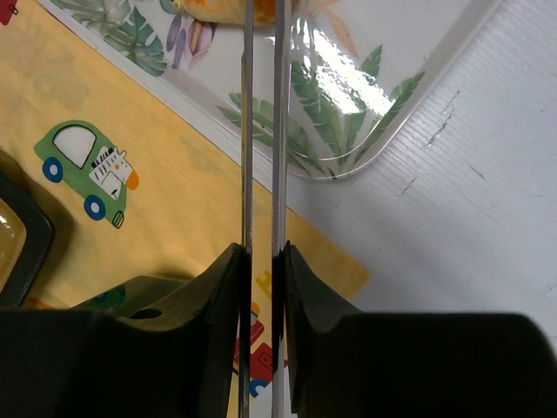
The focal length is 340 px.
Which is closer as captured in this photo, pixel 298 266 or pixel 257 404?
pixel 298 266

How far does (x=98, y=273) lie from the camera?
264mm

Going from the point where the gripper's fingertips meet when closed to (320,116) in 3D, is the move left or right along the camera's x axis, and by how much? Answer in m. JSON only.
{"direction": "right", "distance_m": 0.031}

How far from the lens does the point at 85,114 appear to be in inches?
9.43

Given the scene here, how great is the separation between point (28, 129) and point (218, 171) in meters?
0.153

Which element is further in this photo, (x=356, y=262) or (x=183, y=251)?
(x=183, y=251)

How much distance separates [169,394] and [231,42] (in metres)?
0.199

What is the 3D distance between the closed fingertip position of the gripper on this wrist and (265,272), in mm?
87

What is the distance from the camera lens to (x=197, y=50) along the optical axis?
21.0 centimetres

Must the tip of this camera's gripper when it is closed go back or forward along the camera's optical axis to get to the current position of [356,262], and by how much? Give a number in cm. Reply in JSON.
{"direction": "forward", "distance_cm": 7.0}

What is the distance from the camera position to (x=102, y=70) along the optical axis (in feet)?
0.755

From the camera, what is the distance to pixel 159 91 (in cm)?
22.5

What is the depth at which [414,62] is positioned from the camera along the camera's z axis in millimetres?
187

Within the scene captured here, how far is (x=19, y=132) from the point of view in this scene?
0.254m

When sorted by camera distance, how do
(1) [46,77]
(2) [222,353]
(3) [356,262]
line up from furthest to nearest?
(1) [46,77] > (3) [356,262] > (2) [222,353]

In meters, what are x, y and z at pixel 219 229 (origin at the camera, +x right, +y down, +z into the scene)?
(-0.041, 0.010, 0.235)

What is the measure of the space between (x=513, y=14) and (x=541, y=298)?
0.160 meters

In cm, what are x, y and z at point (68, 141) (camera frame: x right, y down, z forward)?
(-15.4, -5.3, 24.7)

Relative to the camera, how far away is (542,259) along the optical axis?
0.647ft

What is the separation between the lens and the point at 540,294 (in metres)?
0.201

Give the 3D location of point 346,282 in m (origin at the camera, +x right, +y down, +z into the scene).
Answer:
(0.045, 0.045, 0.223)

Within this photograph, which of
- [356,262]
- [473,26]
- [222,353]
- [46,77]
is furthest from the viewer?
[46,77]

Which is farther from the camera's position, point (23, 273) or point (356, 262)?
point (23, 273)

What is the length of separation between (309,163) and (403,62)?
0.249 feet

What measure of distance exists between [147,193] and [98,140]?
5.2cm

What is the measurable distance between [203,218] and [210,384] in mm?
161

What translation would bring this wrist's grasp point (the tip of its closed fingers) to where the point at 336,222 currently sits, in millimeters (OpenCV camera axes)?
(43, -11, 69)
